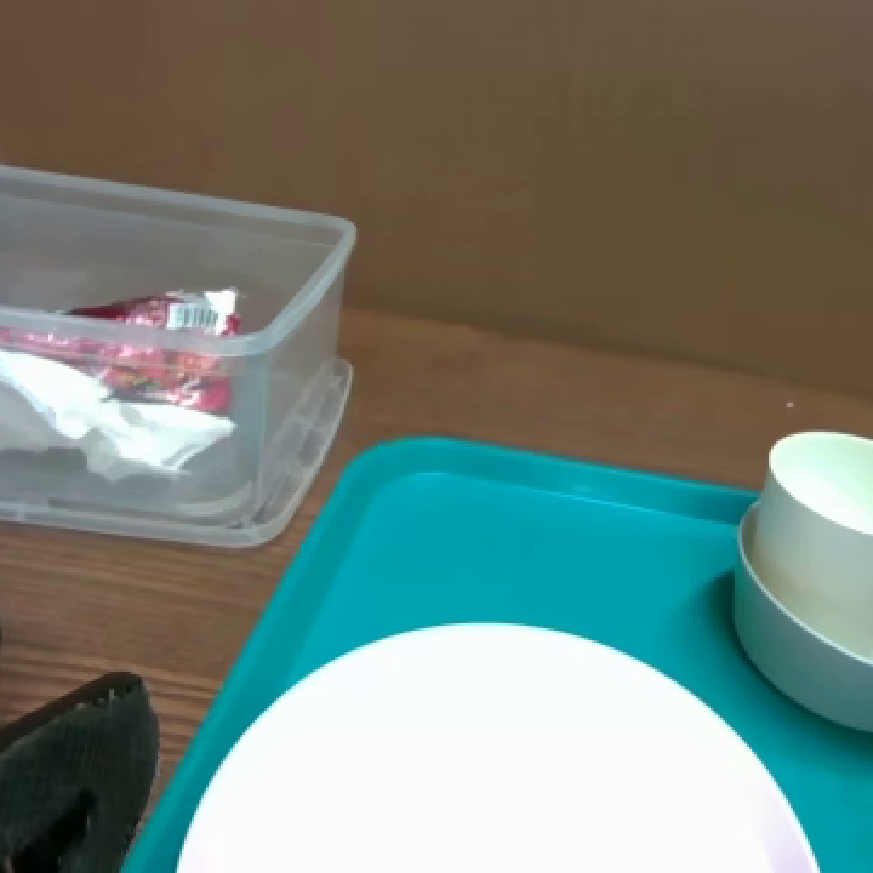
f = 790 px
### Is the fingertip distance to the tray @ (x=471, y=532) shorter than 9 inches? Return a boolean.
False

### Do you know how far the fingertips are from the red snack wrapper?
11.0 inches.

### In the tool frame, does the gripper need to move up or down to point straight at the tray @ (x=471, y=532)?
Down.

